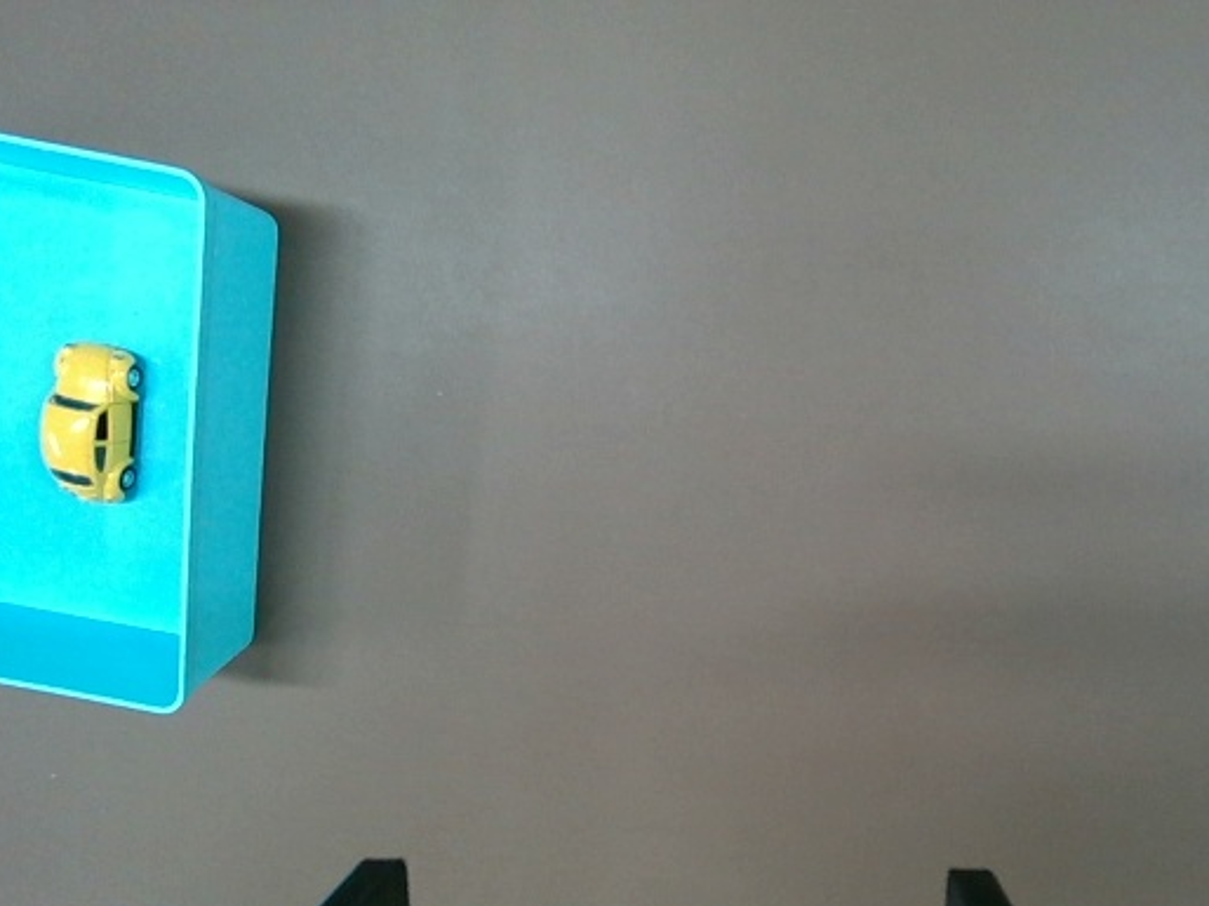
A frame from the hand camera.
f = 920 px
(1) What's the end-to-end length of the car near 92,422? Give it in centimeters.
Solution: About 10.2 cm.
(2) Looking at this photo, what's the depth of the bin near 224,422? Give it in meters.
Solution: It's roughly 0.560 m from the lens.
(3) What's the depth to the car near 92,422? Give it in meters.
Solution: Close to 0.586 m.
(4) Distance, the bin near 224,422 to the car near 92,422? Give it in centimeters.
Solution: 10.4 cm
